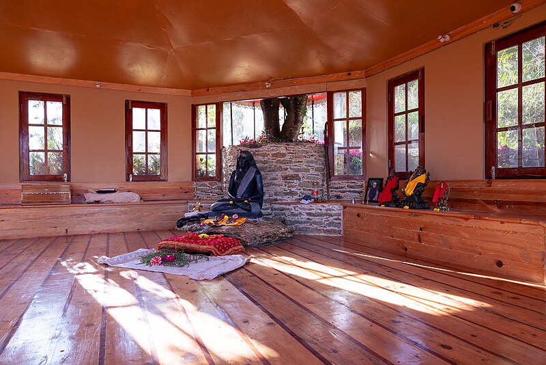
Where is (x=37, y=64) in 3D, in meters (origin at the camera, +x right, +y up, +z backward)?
(-4.57, 2.28, -7.25)

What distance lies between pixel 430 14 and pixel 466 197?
8.65ft

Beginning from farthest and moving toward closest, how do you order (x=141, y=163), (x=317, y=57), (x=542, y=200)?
1. (x=141, y=163)
2. (x=317, y=57)
3. (x=542, y=200)

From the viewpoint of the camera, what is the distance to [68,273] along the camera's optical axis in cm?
436

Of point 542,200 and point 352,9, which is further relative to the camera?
point 352,9

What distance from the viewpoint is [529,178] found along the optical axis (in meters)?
4.62

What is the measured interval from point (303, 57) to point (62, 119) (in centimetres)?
520

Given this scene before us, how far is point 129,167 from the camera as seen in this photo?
8.45 metres

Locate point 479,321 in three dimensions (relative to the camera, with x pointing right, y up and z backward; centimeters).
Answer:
(156, -105, -283)

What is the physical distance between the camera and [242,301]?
336cm

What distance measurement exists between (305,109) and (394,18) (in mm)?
3862

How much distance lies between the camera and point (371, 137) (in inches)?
288

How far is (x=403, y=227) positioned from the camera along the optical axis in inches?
219

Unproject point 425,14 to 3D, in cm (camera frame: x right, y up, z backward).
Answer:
(216, 238, -530)

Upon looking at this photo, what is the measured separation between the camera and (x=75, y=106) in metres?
7.98

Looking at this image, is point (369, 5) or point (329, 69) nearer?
point (369, 5)

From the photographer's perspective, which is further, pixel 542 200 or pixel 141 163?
pixel 141 163

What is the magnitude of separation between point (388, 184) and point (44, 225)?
6.41 meters

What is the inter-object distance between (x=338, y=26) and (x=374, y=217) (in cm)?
320

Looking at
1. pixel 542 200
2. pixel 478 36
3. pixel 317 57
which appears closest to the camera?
pixel 542 200

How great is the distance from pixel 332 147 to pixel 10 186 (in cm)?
655

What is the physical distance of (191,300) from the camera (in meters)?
3.41

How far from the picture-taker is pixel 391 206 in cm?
600
